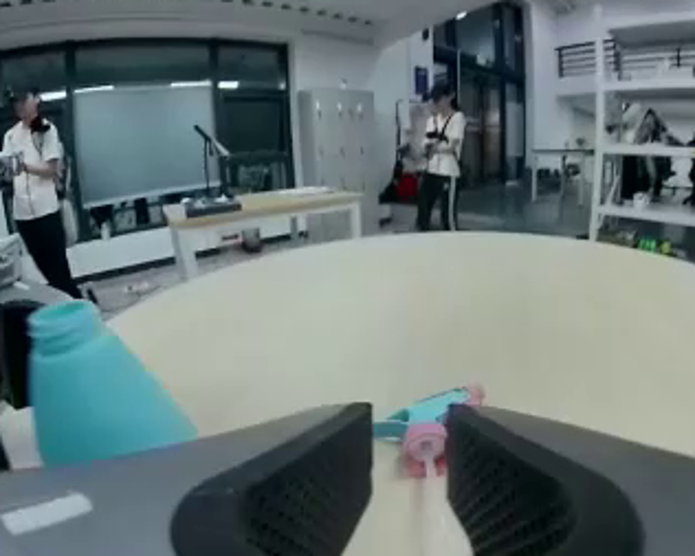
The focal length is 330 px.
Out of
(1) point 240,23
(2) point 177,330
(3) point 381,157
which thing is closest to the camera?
(2) point 177,330

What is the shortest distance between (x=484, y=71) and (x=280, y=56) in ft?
11.55

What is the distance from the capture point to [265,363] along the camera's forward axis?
1.244 ft

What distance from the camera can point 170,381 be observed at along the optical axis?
34.8 centimetres

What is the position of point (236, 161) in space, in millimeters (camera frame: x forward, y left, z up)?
(4036, 1439, 1436)

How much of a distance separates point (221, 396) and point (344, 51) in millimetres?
4843

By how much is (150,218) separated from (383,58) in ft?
12.62

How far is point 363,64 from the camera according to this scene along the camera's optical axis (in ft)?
13.64

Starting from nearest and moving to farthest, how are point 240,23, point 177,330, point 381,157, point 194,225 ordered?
point 177,330, point 194,225, point 240,23, point 381,157

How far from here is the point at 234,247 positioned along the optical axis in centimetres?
392.7

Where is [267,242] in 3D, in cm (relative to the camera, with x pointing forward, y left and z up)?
(415.8, 100.6, 42.6)

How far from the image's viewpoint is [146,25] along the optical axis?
2841 mm

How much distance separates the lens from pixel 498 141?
206.36 inches

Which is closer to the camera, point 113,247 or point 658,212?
point 658,212

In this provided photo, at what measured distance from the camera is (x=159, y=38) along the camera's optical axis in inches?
122.51

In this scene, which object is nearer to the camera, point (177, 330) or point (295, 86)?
point (177, 330)

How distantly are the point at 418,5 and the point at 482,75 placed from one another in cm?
231.6

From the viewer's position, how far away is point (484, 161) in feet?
17.37

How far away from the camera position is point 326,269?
632 millimetres

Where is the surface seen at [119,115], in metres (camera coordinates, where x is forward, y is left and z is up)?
(3.217, 2.633, 1.722)

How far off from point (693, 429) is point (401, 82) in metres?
5.39

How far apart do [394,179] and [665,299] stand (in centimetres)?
478.4

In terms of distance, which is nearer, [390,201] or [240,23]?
[240,23]
